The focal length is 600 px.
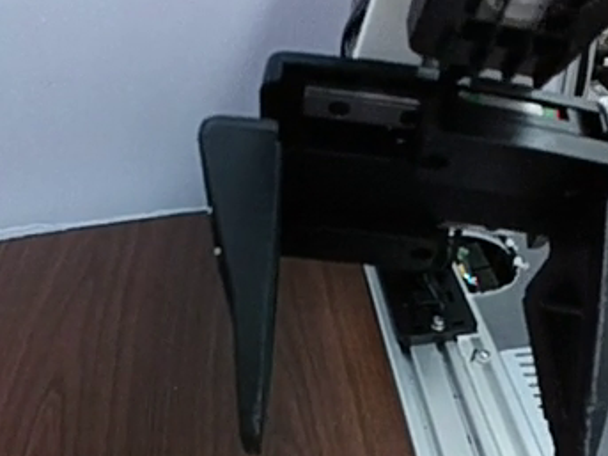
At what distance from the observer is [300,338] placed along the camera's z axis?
1.611ft

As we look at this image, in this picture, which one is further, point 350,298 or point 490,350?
point 350,298

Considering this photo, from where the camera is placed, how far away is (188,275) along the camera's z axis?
573 mm

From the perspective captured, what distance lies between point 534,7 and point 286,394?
383 mm

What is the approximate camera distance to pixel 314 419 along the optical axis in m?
0.419

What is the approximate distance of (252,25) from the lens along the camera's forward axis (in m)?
0.627

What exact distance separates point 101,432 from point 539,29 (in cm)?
41.8

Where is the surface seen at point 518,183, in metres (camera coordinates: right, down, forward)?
(0.059, -0.013, 0.159)

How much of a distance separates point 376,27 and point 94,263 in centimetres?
49.1

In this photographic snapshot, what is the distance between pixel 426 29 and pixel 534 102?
0.064 meters

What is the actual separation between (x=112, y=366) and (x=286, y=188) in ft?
1.158

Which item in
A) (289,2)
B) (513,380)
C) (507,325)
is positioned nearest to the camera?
(513,380)

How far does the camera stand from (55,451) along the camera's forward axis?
0.405m

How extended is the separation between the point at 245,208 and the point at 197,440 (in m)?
0.313

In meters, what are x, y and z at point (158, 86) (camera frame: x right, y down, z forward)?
(-0.163, -0.162, 0.652)

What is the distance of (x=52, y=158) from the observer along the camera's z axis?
2.236ft

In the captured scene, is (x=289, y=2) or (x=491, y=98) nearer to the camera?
(x=491, y=98)

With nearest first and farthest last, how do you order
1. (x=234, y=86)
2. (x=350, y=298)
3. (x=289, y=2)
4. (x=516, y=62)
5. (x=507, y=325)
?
(x=516, y=62) < (x=507, y=325) < (x=350, y=298) < (x=289, y=2) < (x=234, y=86)

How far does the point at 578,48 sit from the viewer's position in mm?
112

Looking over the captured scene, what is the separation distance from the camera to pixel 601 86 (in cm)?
100.0

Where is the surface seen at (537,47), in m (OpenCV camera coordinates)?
(0.048, -0.039, 0.115)

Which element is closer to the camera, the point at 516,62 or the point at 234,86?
the point at 516,62

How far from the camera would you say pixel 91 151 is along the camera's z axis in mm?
685
